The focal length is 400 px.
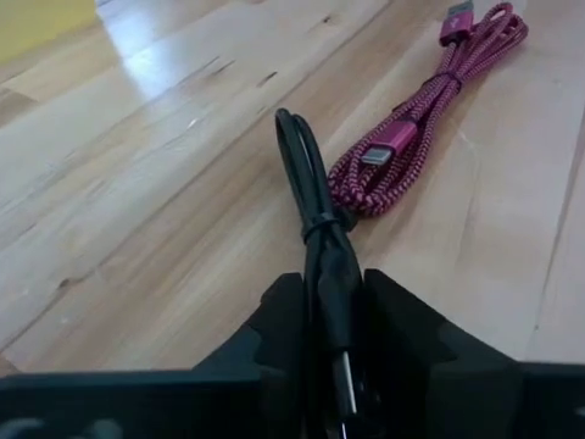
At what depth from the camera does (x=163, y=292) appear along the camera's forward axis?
0.110m

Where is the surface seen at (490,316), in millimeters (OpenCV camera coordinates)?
(51, 25, 101)

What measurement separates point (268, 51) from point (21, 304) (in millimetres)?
159

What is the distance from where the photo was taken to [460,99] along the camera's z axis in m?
0.163

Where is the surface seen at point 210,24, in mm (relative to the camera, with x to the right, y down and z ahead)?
(-48, -114, 231)

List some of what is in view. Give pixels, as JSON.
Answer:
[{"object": "black cable", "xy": [318, 232]}]

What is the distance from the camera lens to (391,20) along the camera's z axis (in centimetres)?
22.5

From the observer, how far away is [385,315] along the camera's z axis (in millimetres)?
78

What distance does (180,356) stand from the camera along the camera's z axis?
9.7cm

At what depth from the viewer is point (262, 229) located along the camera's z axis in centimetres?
12.3

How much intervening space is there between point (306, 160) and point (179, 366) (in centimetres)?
6.7

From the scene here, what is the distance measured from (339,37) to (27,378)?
0.709ft

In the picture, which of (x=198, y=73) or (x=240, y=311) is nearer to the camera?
(x=240, y=311)

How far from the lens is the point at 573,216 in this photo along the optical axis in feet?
0.402

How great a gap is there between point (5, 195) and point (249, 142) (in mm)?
89

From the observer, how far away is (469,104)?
160 mm

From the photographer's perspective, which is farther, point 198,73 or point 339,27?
point 339,27

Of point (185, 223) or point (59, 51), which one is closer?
point (185, 223)
